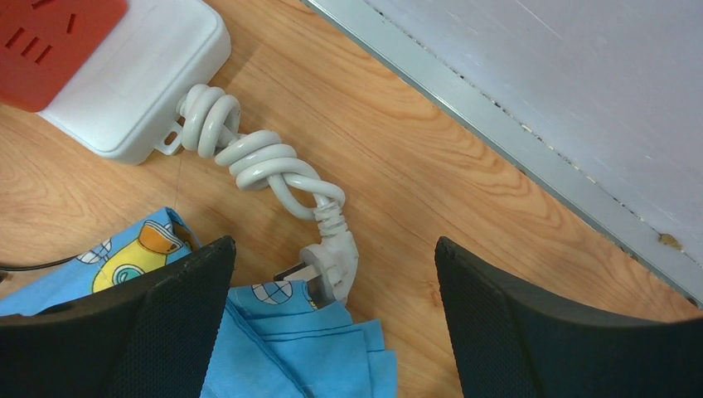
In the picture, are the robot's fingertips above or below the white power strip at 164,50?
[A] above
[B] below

B

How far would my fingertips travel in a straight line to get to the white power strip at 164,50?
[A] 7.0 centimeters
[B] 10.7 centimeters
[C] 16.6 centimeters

B

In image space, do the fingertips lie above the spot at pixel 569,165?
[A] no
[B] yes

A

